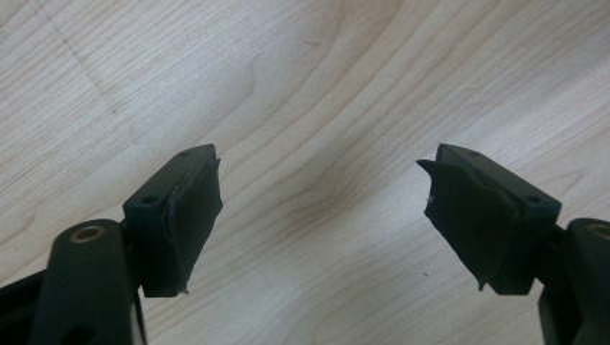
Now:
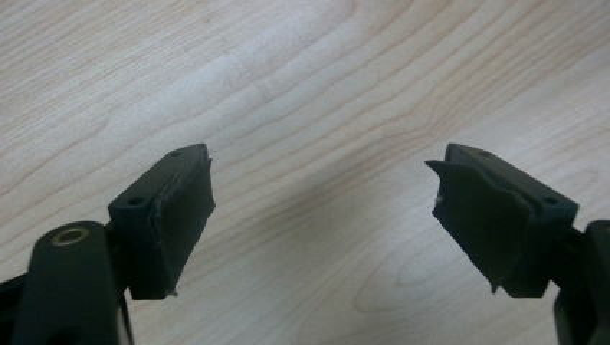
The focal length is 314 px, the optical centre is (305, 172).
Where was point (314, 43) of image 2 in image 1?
[217, 125]
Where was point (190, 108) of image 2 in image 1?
[109, 198]
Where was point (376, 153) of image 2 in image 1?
[284, 227]
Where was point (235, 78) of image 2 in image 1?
[146, 166]
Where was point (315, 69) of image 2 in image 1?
[221, 151]
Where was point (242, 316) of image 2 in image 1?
out of view
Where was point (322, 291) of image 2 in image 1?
out of view
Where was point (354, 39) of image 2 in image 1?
[256, 117]
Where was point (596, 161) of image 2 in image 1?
hidden
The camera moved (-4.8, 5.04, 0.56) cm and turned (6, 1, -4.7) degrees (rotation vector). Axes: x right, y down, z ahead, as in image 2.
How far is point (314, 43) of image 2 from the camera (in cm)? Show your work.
Match in image 1: (217, 125)
Lens distortion: small
Without the rotation = (217, 125) rotated by (-6, -1, 4.7) degrees = (215, 151)
Shift in y = 151 - 43 = 108 px
Pixels from centre = 151 - 172 = -21 px
Depth = (focal length * move down - pixels from centre * move ahead) / shift = (314 * 5.04 - (-21) * 0.56) / 108 = (1582.56 - (-11.76)) / 108 = 1594.32 / 108 = 14.8 cm
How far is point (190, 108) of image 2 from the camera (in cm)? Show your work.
Match in image 1: (109, 198)
Lens distortion: small
Without the rotation = (109, 198) rotated by (-6, -1, 4.7) degrees = (96, 215)
Shift in y = 215 - 108 = 107 px
Pixels from centre = 215 - 172 = 43 px
Depth = (focal length * move down - pixels from centre * move ahead) / shift = (314 * 5.04 - 43 * 0.56) / 107 = (1582.56 - 24.08) / 107 = 1558.48 / 107 = 14.6 cm
